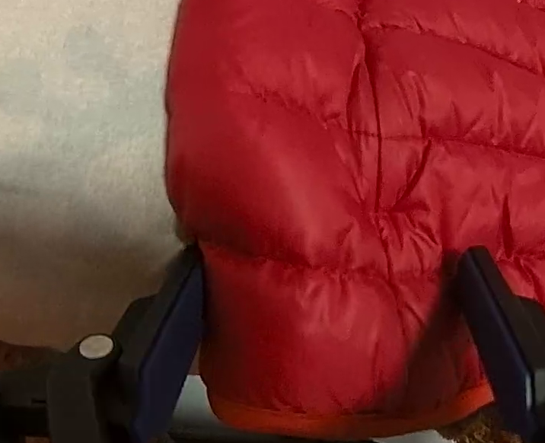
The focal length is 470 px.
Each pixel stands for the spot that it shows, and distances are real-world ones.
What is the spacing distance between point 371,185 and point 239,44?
47mm

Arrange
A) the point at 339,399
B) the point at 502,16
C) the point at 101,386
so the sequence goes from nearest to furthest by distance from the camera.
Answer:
1. the point at 101,386
2. the point at 339,399
3. the point at 502,16

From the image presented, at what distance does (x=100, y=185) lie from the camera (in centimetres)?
11.1

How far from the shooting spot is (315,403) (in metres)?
0.099

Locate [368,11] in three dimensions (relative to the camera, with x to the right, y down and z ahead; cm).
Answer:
(2.8, -6.2, 12.7)

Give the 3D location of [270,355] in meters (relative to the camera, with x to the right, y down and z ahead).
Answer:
(-0.001, 0.029, 0.098)

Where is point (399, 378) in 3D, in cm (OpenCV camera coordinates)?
(2.9, 3.8, 10.4)

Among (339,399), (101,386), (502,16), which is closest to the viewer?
(101,386)

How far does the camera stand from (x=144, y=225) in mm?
114

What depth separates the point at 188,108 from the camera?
10.8 centimetres

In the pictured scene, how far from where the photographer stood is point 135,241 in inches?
4.46

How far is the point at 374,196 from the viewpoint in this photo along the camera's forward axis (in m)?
0.112

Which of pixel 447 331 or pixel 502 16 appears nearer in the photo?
pixel 447 331

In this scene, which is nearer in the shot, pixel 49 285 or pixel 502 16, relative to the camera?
pixel 49 285

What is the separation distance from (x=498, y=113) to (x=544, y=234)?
4.1 centimetres

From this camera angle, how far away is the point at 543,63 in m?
0.145

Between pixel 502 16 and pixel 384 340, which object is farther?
pixel 502 16

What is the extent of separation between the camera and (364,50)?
0.393 feet

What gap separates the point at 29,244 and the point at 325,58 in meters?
0.088

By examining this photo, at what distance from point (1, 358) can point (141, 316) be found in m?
0.048

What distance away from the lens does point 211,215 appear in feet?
0.348

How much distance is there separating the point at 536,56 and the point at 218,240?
0.428ft
